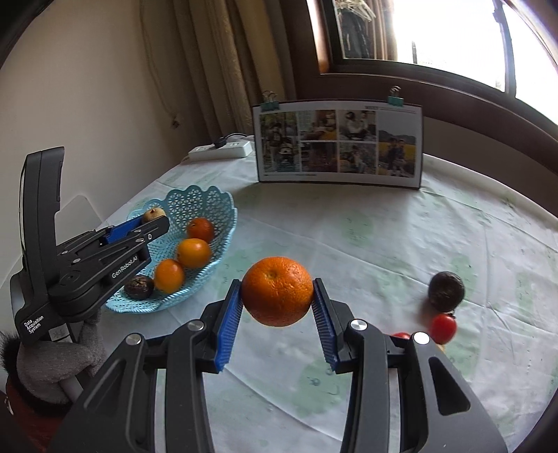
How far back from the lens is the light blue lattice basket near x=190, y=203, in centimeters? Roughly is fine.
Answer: 31
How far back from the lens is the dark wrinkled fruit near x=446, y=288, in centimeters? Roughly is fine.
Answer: 15
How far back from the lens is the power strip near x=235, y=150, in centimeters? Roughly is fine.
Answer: 50
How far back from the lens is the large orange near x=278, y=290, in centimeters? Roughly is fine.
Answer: 10
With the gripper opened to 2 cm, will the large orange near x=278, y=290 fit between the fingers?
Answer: No
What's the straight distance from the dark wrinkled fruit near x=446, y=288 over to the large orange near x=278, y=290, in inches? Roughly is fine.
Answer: 7
